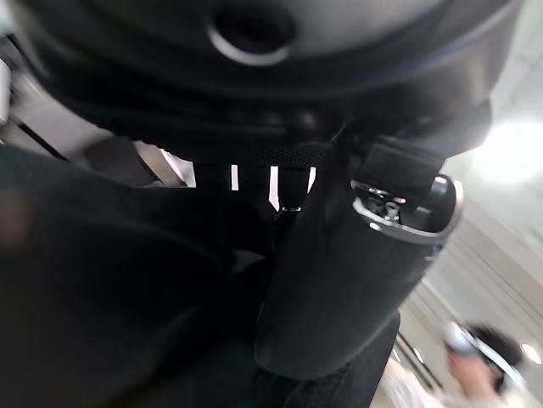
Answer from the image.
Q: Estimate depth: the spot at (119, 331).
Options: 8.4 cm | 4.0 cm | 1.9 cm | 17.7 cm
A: 8.4 cm
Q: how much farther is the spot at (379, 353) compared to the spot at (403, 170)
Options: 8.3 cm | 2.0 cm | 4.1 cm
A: 4.1 cm
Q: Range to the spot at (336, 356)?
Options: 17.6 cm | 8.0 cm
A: 8.0 cm
